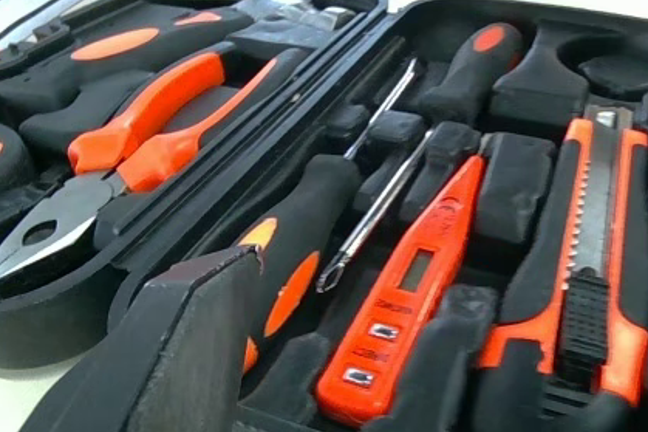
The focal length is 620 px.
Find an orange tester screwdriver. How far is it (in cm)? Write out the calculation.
Location: (401, 296)
Endpoints: (381, 272), (438, 304)
Apparent span = sqrt((438 - 381)^2 + (304 - 272)^2) = 65 px
True span: about 1.8 cm
Distance = focal length * true span / apparent span = 620 * 1.8 / 65 = 17.2 cm
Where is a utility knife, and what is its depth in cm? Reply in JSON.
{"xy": [588, 281], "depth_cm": 15.9}
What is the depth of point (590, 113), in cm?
23.2
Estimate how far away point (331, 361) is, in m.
0.14
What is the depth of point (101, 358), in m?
0.07
